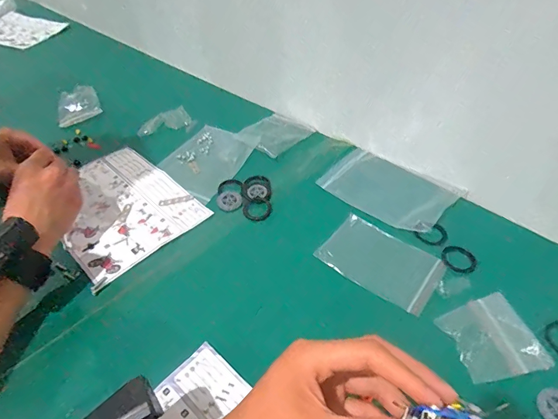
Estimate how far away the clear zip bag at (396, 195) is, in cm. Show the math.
Edge pixels: (331, 167), (439, 218)
Physical size ≈ 16.5 cm
Size in the image = √((439 − 331)² + (218 − 167)²) = 119 px
Focal length ≈ 390 px
Distance = focal length × physical size / size in the image = 390 × 16.5 / 119 = 54.1 cm
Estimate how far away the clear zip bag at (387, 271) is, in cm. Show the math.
Edge pixels: (329, 236), (433, 292)
Physical size ≈ 13.8 cm
Size in the image = √((433 − 329)² + (292 − 236)²) = 118 px
Distance = focal length × physical size / size in the image = 390 × 13.8 / 118 = 45.6 cm
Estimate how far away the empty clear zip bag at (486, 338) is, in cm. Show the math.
Edge pixels: (469, 301), (518, 376)
Physical size ≈ 8.7 cm
Size in the image = √((518 − 469)² + (376 − 301)²) = 90 px
Distance = focal length × physical size / size in the image = 390 × 8.7 / 90 = 37.7 cm
